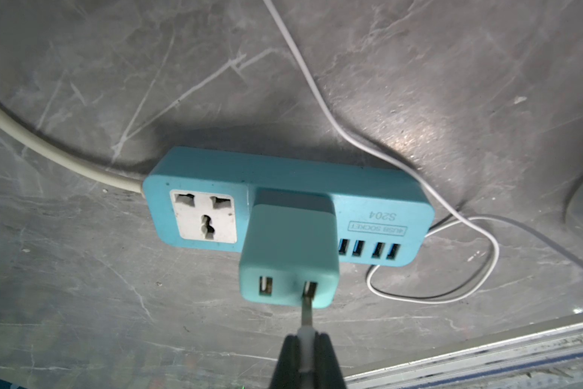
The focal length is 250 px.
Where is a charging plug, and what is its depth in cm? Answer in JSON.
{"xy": [290, 259], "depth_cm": 10.0}
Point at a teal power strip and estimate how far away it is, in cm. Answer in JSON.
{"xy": [383, 208], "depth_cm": 13.6}
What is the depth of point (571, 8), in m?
0.110
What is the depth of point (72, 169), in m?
0.155
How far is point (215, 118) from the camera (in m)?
0.141
